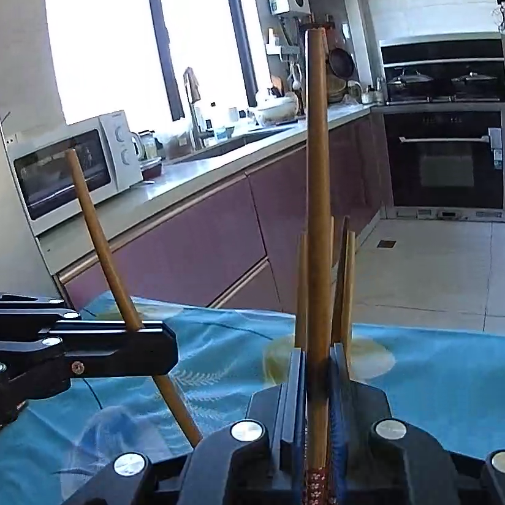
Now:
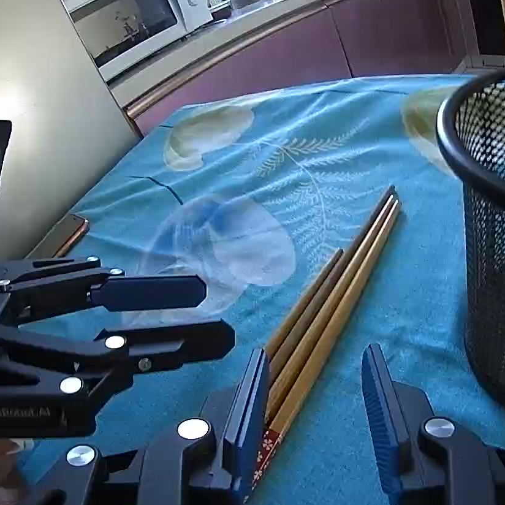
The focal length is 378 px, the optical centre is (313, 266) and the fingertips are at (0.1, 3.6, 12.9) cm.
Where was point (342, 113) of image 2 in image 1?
[221, 350]
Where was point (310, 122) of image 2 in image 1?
[197, 356]
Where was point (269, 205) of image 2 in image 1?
[162, 429]
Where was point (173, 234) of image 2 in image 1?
[95, 434]
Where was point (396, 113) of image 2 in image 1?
[259, 357]
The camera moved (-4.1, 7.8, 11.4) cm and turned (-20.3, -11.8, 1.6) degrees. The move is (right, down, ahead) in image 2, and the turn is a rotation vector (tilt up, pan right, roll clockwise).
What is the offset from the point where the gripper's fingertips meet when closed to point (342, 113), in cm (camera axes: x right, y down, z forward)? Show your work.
In image 1: (221, 350)
Lens distortion: too large to triangulate
Depth ≈ 30.4 cm
Right of the camera ≈ 2.5 cm
Down from the camera ≈ -13.1 cm
Offset = (right, down, depth) - fingertips = (2.5, -13.1, 30.4) - (0.1, 3.6, 12.9) = (2.4, -16.7, 17.5) cm
Would closing now pinch that exact spot? no
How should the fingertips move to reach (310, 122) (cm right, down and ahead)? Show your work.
In image 1: (197, 356)
Lens distortion: too large to triangulate
Depth ≈ 31.0 cm
Right of the camera ≈ -0.3 cm
Down from the camera ≈ -12.5 cm
Offset = (right, down, depth) - fingertips = (-0.3, -12.5, 31.0) - (0.1, 3.6, 12.9) = (-0.4, -16.1, 18.1) cm
Would closing now pinch that exact spot? no
